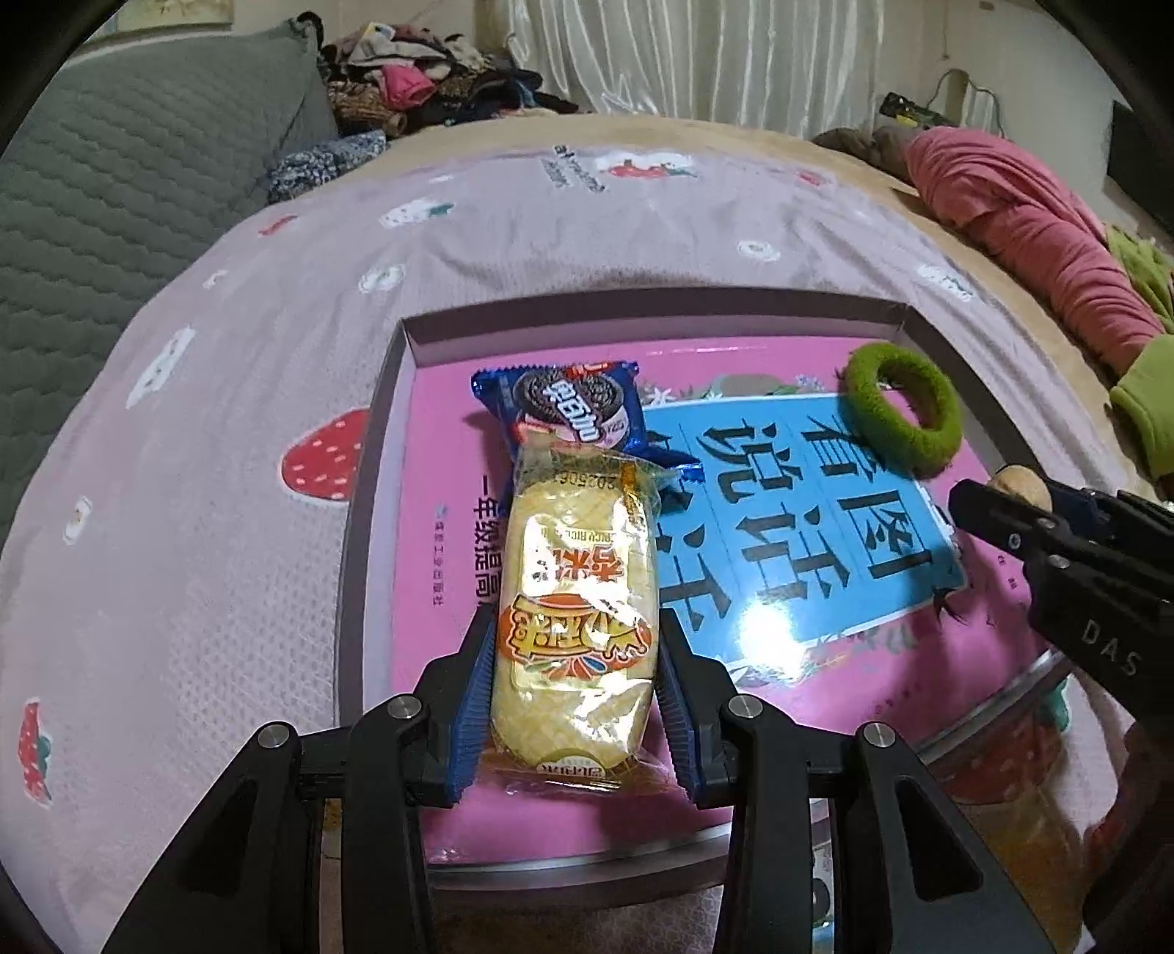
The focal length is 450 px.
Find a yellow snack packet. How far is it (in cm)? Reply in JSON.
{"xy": [573, 609], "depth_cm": 10.7}
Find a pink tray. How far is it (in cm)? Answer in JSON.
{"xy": [439, 410], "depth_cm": 19.4}
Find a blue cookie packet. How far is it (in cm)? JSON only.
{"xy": [565, 404], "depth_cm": 16.2}
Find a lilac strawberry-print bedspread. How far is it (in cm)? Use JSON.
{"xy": [219, 366], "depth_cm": 22.5}
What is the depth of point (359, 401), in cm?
20.1
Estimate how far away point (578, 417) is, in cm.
15.7
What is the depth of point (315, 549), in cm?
15.5
